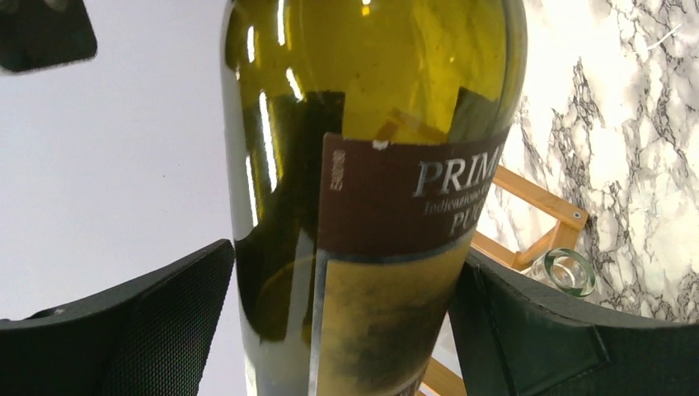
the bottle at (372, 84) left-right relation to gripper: right
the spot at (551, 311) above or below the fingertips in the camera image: below
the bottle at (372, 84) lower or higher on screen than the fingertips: higher
